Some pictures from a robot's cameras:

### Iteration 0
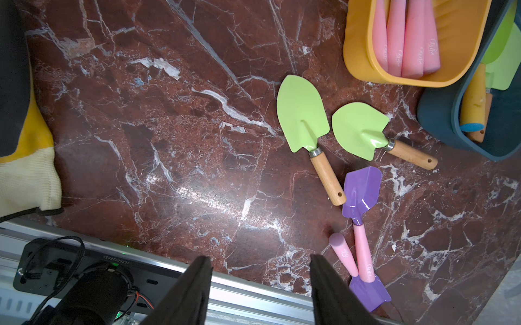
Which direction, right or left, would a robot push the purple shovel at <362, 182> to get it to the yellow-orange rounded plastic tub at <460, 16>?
right

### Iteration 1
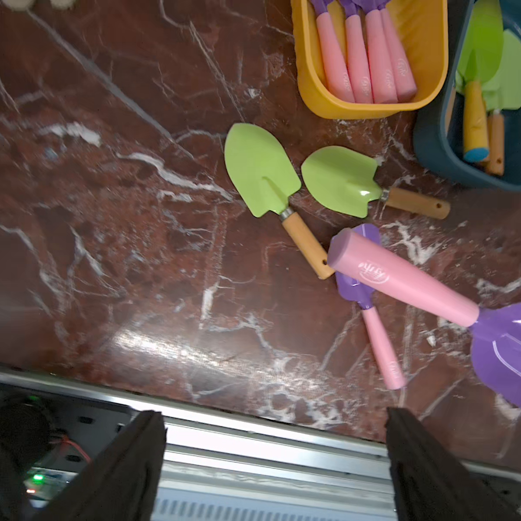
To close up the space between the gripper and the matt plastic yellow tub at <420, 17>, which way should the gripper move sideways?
right
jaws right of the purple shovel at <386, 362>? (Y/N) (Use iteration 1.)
N
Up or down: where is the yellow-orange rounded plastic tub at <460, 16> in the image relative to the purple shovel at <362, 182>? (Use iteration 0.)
up
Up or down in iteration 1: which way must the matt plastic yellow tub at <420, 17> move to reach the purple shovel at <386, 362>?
down
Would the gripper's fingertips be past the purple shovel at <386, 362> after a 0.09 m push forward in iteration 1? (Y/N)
N
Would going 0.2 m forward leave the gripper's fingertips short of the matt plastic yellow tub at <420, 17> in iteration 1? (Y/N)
Y
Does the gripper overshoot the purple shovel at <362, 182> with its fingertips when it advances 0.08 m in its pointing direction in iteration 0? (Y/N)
N
